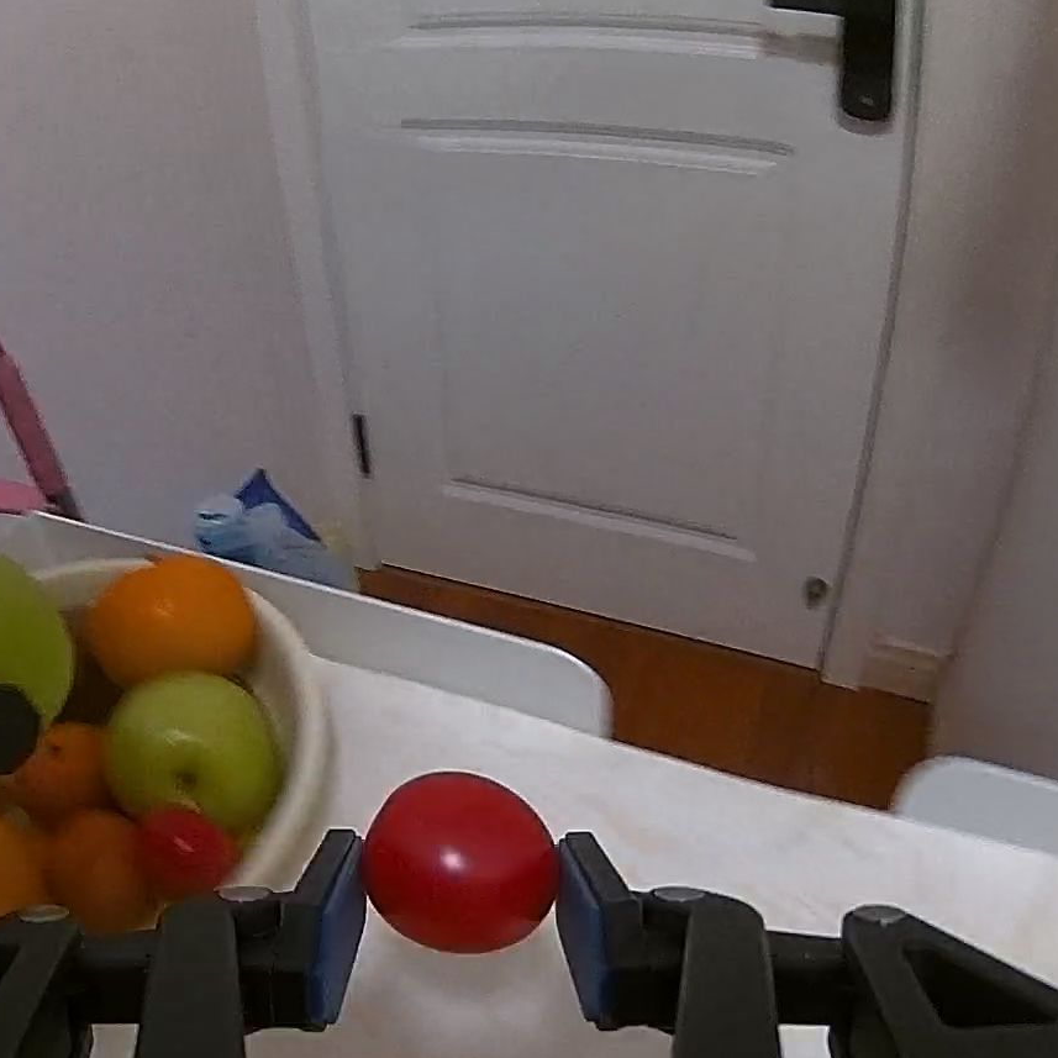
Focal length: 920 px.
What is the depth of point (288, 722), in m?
0.30
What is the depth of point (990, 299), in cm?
87.5
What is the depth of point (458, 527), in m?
1.49
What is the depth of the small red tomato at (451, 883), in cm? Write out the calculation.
Real size ≈ 2.7 cm
Opposite edges: (422, 943), (501, 785)
Size in pixels = sqrt((501 - 422)^2 + (943 - 785)^2) = 177 px
Depth = focal length * real size / size in pixels = 920 * 2.7 / 177 = 14.0 cm
